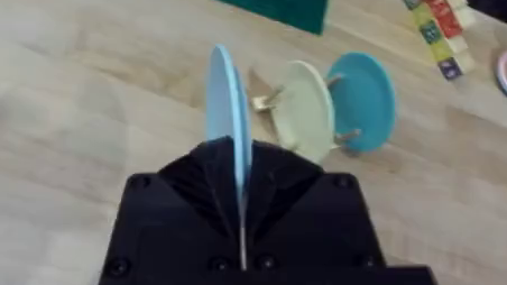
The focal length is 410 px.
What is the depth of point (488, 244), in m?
0.54
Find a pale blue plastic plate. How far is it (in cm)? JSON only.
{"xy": [361, 92], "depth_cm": 46.2}
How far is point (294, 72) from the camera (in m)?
0.44
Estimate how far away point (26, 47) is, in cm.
45.8
